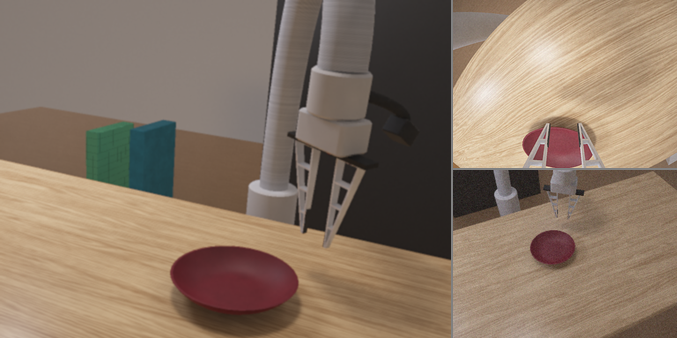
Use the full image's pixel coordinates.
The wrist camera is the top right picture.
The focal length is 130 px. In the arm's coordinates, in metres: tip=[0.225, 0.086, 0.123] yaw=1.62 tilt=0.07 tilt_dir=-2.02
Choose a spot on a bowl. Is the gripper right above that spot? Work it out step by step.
Bowl: pixel (558, 147)
Where the gripper would land: (565, 102)
Error right in the image ≈ -0.015 m
Error up in the image ≈ -0.119 m
Image right, in the arm's axes = (cos(yaw), sin(yaw)) = (cos(1.62), sin(1.62)) = (-0.049, 0.999)
Image up, in the arm's axes = (-sin(yaw), cos(yaw)) = (-0.999, -0.049)
Move = error right × image right + error up × image up = -0.015 × (-0.049, 0.999) + (-0.119) × (-0.999, -0.049) = (0.120, -0.009) m
Target = tip + move = (0.225, 0.086) + (0.120, -0.009) = (0.345, 0.077) m
Distance to move = √(0.120² + (-0.009)²) = 0.120 m
Lined up (within 0.02 m)? 0.120 ≥ 0.02, so no
